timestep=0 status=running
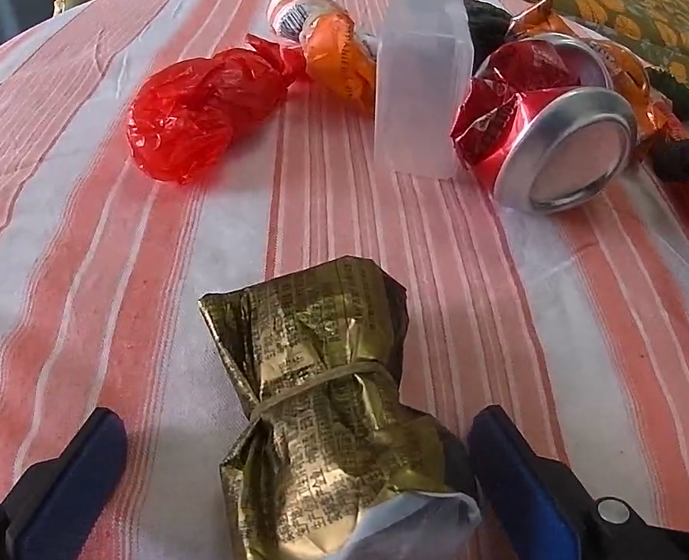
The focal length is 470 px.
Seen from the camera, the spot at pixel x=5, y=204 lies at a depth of 15.8 cm.
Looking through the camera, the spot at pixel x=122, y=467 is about 9.8 cm away.
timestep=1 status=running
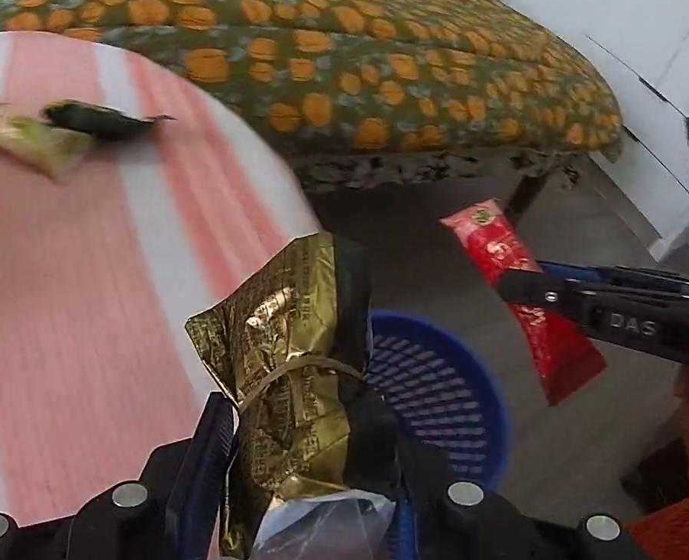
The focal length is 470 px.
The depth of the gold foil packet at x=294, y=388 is 9.7 cm.
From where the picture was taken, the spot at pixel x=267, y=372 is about 10.3 cm away.
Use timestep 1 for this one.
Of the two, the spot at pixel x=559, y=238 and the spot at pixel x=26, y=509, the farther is the spot at pixel x=559, y=238.
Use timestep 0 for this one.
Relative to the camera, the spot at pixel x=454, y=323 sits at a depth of 13.9 cm.
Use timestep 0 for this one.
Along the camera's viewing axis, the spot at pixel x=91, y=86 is 22.3 cm out.
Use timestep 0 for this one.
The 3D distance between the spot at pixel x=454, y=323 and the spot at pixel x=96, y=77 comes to 24.1 cm.
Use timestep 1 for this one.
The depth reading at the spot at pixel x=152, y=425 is 16.9 cm.
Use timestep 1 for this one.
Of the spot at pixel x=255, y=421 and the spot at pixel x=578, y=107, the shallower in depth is the spot at pixel x=255, y=421.
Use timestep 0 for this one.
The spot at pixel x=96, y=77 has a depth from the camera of 23.1 cm.
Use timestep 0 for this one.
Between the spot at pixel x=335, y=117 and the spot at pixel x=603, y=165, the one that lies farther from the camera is the spot at pixel x=335, y=117.
